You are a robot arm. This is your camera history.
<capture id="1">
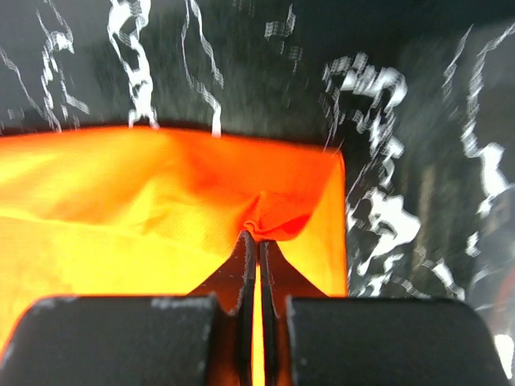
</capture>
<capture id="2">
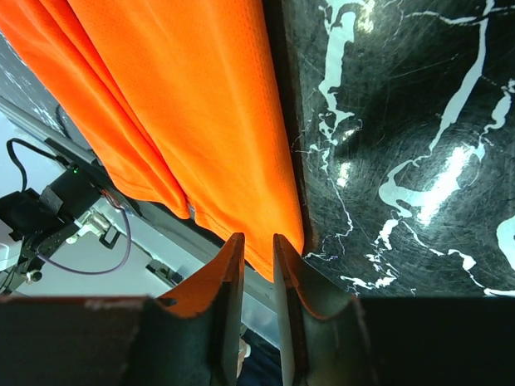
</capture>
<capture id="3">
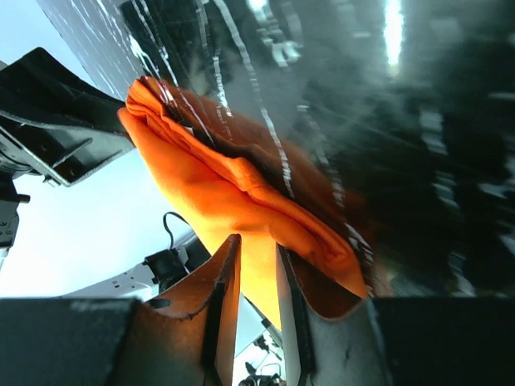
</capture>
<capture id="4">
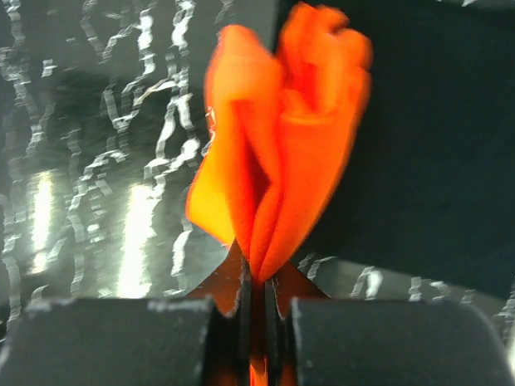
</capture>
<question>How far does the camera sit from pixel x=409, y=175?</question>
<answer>Around 293 millimetres.</answer>
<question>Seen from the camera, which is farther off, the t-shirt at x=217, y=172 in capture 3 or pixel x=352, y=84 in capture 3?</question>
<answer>The t-shirt at x=217, y=172 in capture 3 is farther.</answer>
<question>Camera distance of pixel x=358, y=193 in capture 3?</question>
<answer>Depth: 84 millimetres.</answer>
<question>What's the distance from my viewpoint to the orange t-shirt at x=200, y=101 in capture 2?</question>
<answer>Approximately 150 millimetres.</answer>
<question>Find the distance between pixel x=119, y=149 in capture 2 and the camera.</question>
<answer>255 millimetres.</answer>
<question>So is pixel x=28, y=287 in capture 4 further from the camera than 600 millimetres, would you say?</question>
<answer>no</answer>
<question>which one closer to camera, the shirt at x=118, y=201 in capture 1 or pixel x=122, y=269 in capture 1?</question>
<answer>The shirt at x=118, y=201 in capture 1 is closest.</answer>
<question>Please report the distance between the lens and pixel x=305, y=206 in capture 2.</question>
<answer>That's 174 millimetres.</answer>
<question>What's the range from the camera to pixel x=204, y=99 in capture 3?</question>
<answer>139 millimetres.</answer>
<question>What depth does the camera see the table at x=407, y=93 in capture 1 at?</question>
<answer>Roughly 162 millimetres.</answer>
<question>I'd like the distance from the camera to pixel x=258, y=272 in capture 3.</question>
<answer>That's 148 millimetres.</answer>
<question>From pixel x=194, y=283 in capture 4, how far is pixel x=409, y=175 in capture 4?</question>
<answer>It comes to 236 millimetres.</answer>
